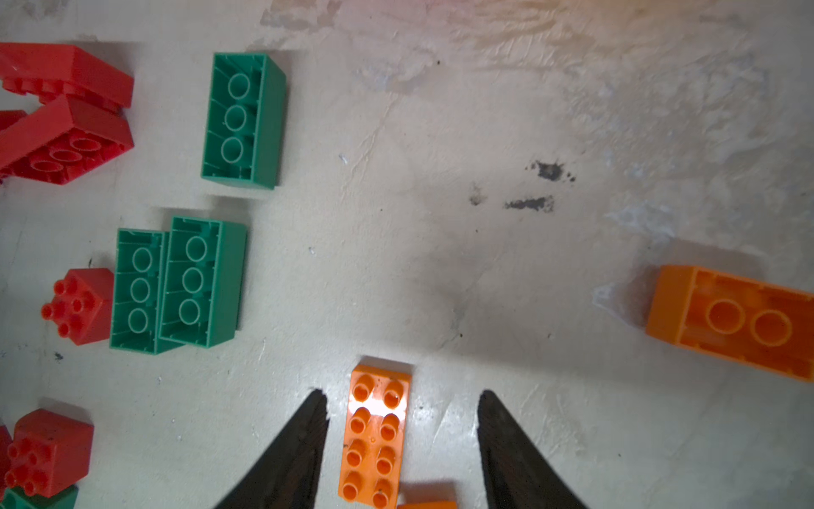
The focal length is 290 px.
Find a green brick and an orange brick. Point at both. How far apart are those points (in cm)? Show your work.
Green brick: at (247, 117), depth ≈ 15.1 cm
Orange brick: at (380, 387), depth ≈ 15.0 cm
Gap in the image plane ≈ 15.1 cm
Depth gap = 15.1 - 15.0 = 0.1 cm
Distance = sqrt(gap in the image plane^2 + depth gap^2) = sqrt(15.1^2 + 0.1^2) = 15.1 cm
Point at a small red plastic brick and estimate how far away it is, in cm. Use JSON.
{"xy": [80, 308], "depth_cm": 16.9}
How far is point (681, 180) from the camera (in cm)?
13.7
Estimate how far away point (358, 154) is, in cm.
16.3
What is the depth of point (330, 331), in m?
0.164
